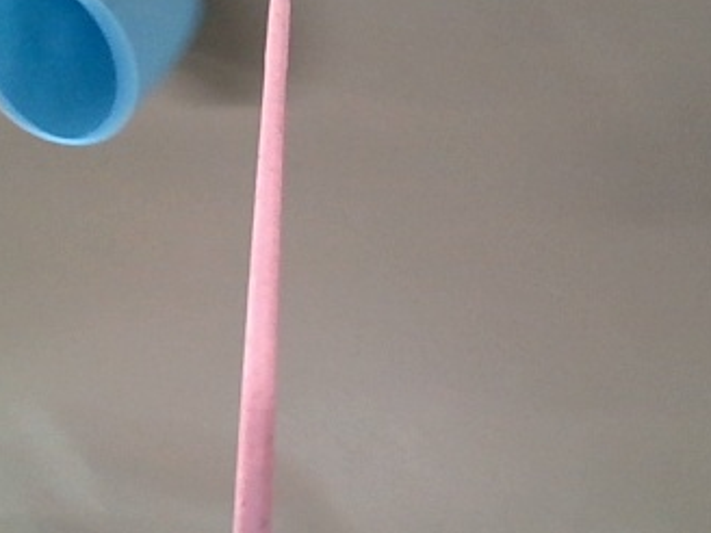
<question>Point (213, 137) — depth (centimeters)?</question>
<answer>About 48.7 cm</answer>
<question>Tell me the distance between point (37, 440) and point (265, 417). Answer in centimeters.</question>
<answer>About 61.9 cm</answer>
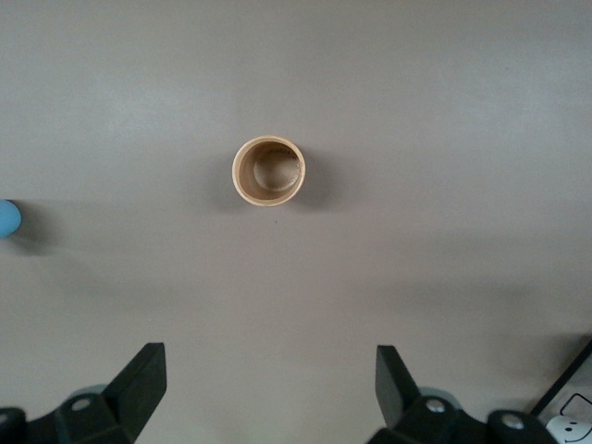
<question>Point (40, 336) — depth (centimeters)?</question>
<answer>About 59.0 cm</answer>
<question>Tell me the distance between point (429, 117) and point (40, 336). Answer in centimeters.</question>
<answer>About 70.8 cm</answer>
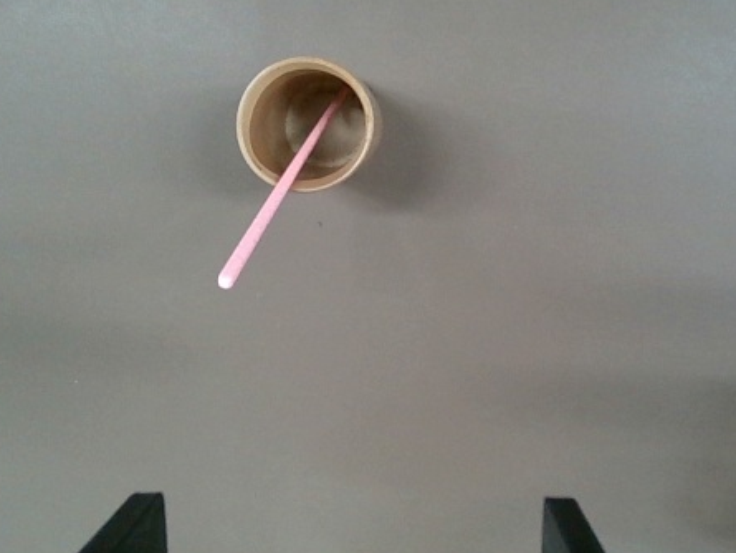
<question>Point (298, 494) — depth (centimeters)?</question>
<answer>About 58.8 cm</answer>
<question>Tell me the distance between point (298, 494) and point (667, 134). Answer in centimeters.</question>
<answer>About 44.1 cm</answer>
